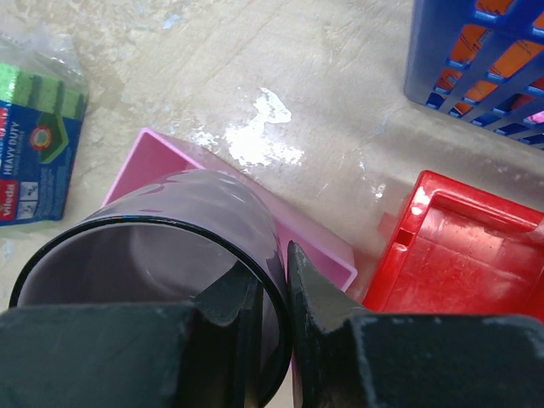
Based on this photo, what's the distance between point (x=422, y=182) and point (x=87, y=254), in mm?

152 mm

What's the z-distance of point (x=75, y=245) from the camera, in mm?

117 mm

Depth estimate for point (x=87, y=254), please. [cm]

13.0 cm

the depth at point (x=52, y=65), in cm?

26.0 cm

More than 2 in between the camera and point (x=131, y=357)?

No

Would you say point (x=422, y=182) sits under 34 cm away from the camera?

Yes

